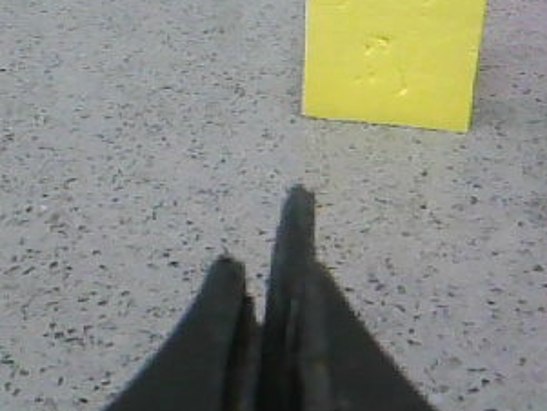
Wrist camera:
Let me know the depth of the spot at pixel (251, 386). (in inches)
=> Its depth is about 4.3 in.
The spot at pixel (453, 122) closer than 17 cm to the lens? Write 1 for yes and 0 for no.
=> 0
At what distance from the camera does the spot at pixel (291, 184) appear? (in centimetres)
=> 28.5 cm, roughly.
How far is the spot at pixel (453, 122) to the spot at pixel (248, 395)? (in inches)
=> Around 9.0 in, point to point.
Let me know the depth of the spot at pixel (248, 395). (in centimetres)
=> Roughly 10.3 cm from the viewpoint.
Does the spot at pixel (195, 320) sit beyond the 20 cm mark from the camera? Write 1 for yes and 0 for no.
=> 0
